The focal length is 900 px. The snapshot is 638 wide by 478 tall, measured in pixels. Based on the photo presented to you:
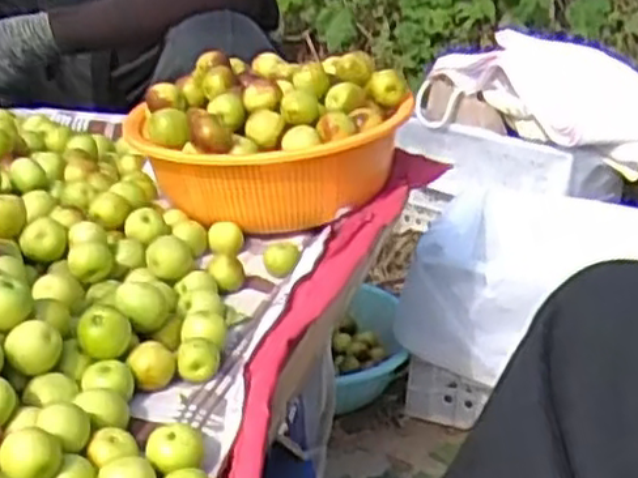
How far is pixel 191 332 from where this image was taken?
0.602 m

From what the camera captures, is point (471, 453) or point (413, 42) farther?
point (413, 42)

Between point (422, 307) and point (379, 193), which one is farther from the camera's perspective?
point (422, 307)

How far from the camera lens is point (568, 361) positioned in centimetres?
51.2

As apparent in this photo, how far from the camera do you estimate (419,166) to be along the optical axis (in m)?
0.915

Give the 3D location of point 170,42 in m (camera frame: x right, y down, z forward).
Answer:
(-0.189, -0.251, 1.144)

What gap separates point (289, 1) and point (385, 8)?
248 mm

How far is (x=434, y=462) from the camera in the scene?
43.17 inches

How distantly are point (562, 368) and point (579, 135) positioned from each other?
1.059 meters

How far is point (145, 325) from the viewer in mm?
605

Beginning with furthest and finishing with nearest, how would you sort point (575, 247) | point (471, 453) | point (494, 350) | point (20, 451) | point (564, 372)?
point (575, 247)
point (494, 350)
point (471, 453)
point (564, 372)
point (20, 451)

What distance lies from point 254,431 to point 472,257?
2.132ft

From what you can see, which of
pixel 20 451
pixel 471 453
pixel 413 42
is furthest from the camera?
pixel 413 42

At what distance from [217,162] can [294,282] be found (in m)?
0.126

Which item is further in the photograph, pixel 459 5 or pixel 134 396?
pixel 459 5

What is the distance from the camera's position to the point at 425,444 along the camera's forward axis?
112.4 cm

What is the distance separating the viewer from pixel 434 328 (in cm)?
110.6

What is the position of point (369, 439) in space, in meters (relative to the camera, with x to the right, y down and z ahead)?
(0.063, 0.252, 1.128)

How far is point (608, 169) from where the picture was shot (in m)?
1.570

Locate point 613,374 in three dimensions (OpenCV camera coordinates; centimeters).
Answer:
(16.3, 7.5, 49.9)

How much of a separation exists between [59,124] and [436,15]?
4.536 feet

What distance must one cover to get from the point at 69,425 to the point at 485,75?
4.227 ft

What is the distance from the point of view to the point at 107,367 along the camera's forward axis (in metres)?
0.550
